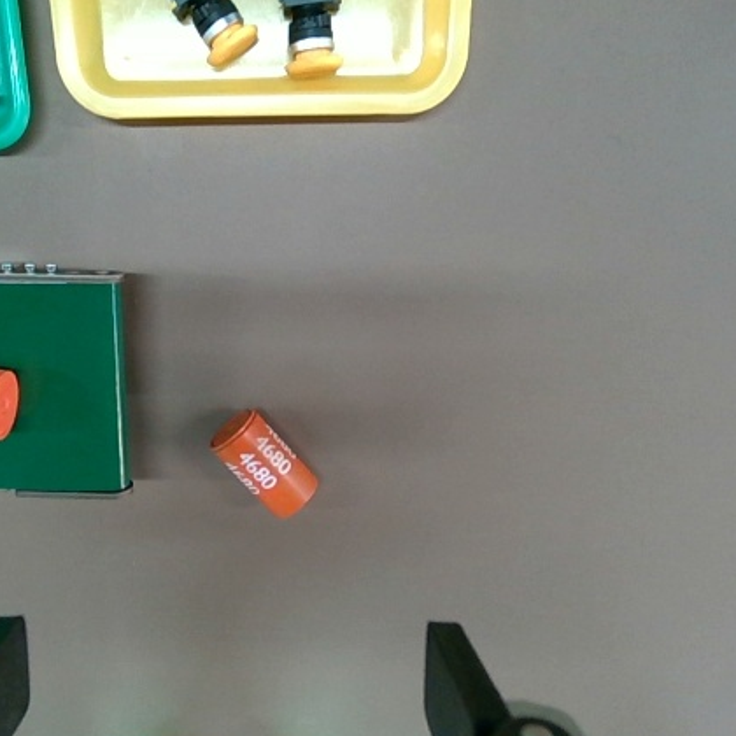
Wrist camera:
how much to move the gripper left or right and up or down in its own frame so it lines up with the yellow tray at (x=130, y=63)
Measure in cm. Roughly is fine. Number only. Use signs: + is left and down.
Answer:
(9, -25)
